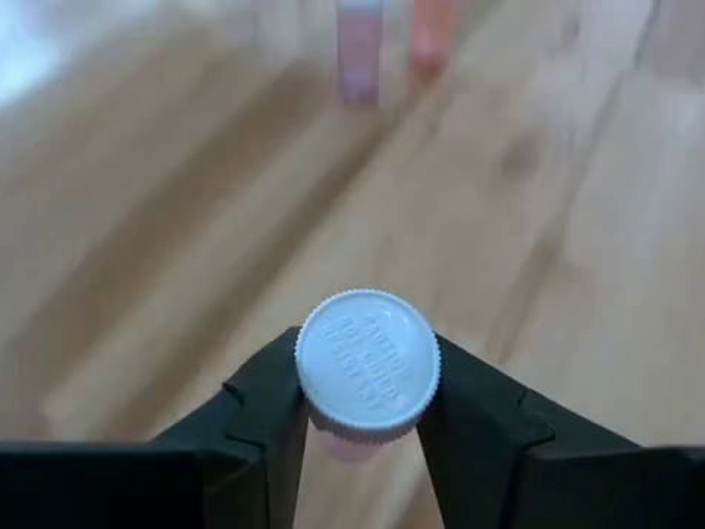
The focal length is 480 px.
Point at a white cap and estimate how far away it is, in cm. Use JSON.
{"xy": [367, 353], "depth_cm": 8.3}
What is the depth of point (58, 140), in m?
0.26
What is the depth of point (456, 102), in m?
0.27
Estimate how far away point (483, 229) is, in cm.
21.9
